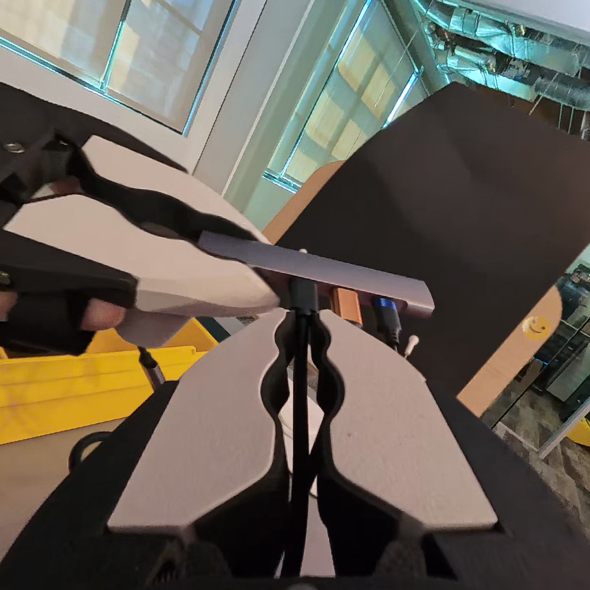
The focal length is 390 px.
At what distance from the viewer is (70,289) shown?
0.141 m

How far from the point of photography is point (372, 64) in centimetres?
476.7

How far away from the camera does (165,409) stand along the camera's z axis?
86 millimetres

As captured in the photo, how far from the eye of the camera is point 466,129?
535mm

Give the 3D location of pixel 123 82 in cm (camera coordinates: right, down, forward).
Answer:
(-118.8, -145.2, 296.7)

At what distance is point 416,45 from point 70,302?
578.6 cm

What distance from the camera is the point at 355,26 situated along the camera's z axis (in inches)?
168.34

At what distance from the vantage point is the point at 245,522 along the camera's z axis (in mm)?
66

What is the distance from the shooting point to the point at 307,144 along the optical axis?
470.4cm

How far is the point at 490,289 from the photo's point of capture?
41.5cm

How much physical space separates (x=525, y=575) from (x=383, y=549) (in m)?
0.022

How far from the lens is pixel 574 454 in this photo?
3930mm

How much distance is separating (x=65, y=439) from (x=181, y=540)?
0.361m

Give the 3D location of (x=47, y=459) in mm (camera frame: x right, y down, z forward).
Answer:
(-209, 141, 326)

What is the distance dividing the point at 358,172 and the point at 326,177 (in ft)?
0.135

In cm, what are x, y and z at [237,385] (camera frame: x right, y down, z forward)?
(-1.4, 2.2, 9.2)
